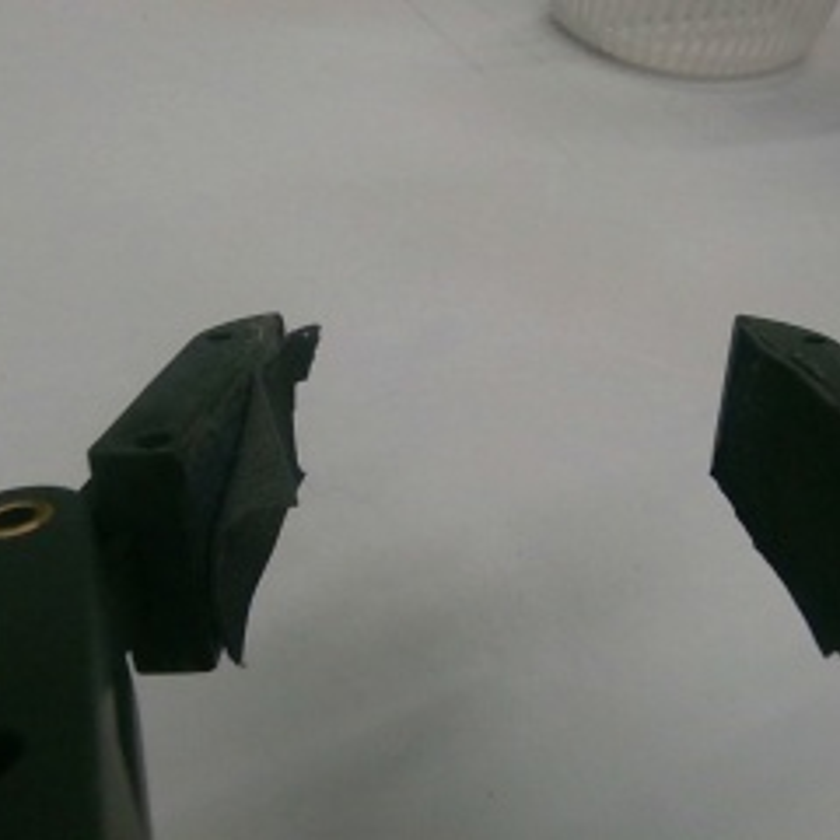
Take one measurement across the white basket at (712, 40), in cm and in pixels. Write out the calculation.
Real span ≈ 10.5 cm
Opposite edges: (575, 38), (817, 38)
Span in pixels = 817 - 575 = 242 px
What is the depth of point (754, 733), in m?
0.139
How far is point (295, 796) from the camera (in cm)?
12.3
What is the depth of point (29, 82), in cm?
25.5
